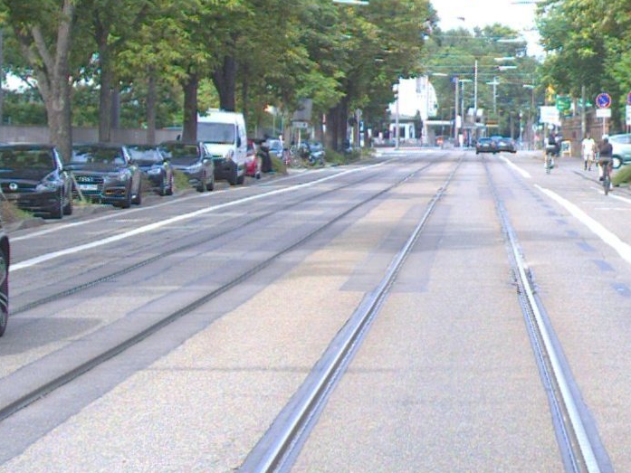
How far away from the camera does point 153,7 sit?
7529cm

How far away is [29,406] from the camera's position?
56.9 ft

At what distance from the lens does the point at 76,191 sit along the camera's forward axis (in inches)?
2361

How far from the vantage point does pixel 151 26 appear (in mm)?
75027

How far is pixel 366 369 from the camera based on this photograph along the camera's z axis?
2028 centimetres

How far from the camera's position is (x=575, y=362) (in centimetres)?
2135

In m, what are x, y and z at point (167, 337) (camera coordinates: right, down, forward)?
(-1.10, 0.75, 23.20)

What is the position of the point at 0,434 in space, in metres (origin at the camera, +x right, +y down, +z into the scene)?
(-1.61, 1.01, 15.93)

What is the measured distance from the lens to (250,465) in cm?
1424

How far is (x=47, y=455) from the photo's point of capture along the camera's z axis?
1472cm

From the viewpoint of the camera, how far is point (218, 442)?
15211 mm
